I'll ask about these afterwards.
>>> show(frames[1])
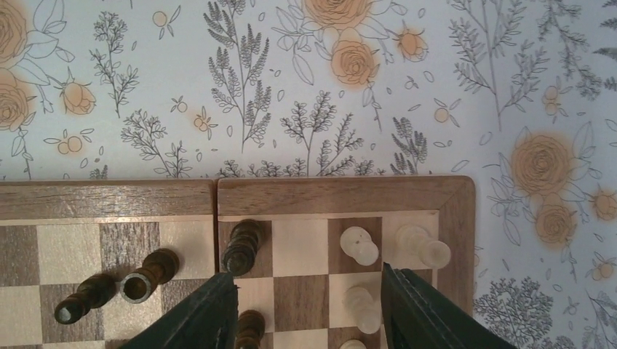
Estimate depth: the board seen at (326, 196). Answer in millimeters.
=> 168mm or so.
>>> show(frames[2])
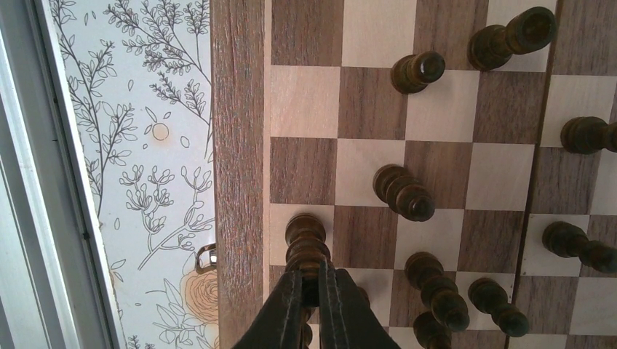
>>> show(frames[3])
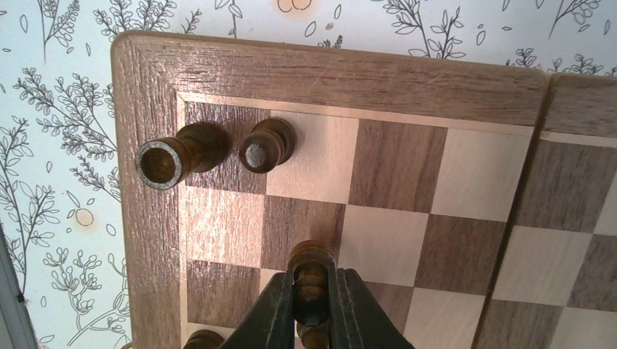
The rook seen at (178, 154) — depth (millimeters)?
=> It's about 81mm away.
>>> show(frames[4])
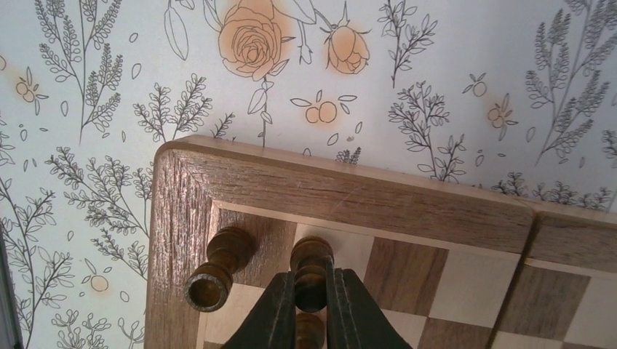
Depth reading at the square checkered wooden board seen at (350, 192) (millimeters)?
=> I'd say 116mm.
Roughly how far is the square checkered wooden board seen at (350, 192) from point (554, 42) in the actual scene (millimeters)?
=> roughly 104mm
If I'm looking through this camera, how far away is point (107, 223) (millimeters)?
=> Somewhere near 148mm.
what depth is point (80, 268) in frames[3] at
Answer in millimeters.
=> 158mm or so.
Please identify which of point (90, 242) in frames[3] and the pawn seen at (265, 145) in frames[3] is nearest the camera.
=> The pawn seen at (265, 145) in frames[3] sits closer.
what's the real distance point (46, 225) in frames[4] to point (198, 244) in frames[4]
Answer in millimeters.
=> Close to 87mm.
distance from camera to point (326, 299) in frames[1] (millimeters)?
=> Roughly 171mm.
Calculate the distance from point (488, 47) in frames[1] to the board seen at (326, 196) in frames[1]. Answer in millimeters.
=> Best guess: 144mm.
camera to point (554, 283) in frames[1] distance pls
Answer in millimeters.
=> I'd estimate 212mm.
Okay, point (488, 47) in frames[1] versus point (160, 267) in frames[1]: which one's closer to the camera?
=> Point (160, 267) in frames[1] is closest.
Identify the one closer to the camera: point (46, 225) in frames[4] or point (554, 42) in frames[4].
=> That's point (554, 42) in frames[4].
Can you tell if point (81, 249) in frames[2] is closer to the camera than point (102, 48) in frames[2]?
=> No
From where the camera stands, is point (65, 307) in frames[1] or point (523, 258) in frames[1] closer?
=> Closer: point (65, 307) in frames[1]
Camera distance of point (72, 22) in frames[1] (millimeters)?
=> The camera is 175mm from point (72, 22) in frames[1].
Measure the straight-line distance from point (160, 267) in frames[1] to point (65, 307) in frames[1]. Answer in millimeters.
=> Estimated: 39mm.
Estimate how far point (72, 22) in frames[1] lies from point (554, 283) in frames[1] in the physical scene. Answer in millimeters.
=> approx 344mm
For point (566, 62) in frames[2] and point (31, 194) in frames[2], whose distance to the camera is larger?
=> Point (31, 194) in frames[2] is farther.
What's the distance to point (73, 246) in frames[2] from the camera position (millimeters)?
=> 182mm, roughly.
